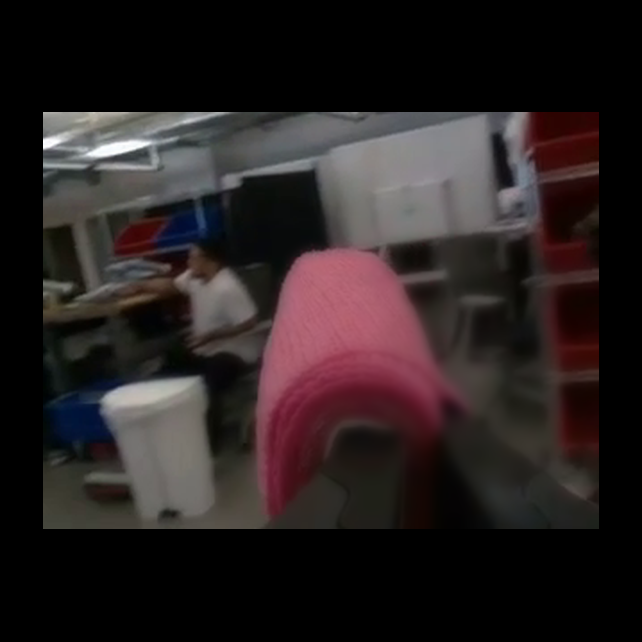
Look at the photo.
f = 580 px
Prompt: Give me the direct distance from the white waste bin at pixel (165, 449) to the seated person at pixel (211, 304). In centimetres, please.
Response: 79cm

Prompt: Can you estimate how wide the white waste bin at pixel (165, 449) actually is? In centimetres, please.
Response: 38cm

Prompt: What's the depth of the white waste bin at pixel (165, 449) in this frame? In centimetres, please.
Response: 256cm

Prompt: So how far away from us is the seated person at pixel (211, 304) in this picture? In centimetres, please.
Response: 298cm

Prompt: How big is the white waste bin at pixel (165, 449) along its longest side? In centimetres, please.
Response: 61cm

